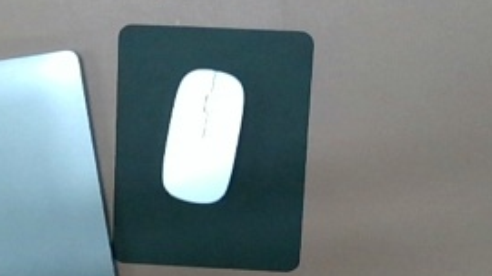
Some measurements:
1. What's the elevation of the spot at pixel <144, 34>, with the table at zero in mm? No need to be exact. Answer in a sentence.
It's 0 millimeters up.
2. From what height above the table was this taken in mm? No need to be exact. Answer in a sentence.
It's 595 millimeters up.
